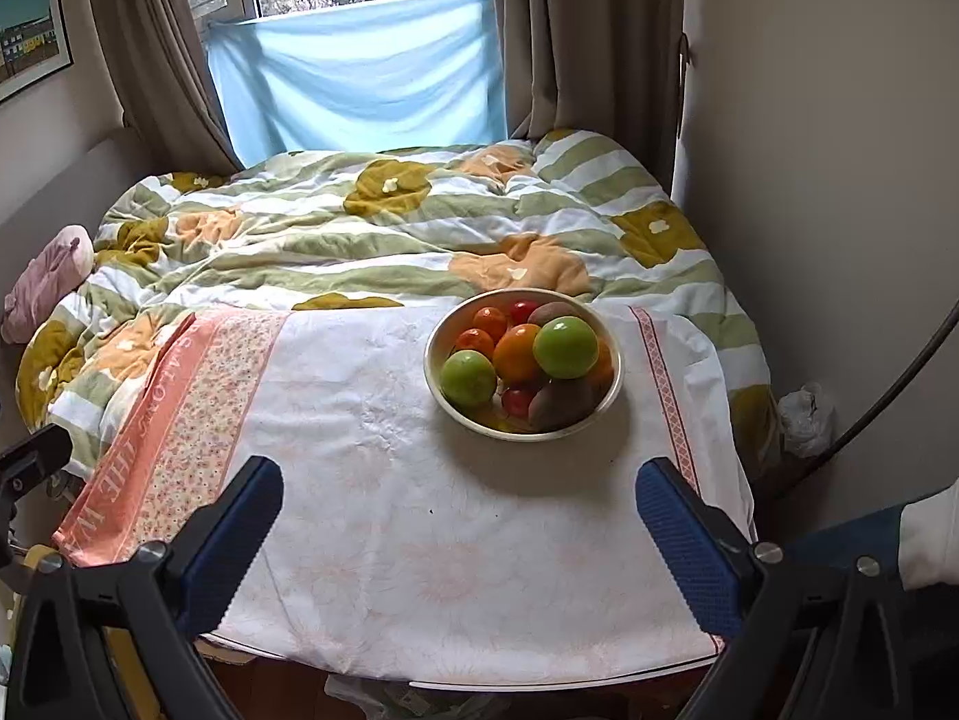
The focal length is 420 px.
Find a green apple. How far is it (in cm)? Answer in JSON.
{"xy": [564, 348], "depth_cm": 35.0}
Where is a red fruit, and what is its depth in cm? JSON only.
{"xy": [522, 308], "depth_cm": 46.5}
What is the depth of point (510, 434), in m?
0.348
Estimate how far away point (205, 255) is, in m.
1.009
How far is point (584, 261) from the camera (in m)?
0.819
